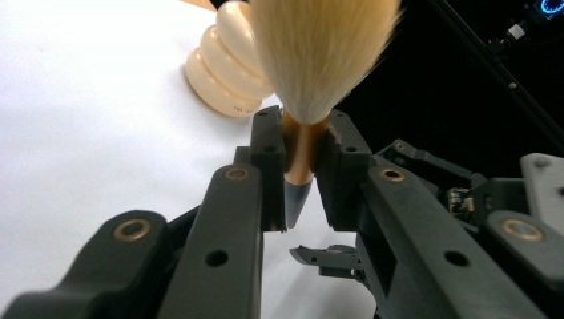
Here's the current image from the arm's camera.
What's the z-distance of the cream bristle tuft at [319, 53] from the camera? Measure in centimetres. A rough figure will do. approx. 7 cm
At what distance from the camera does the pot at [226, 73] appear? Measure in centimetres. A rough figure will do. approx. 30 cm
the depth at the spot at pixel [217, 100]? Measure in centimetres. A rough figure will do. approx. 32 cm
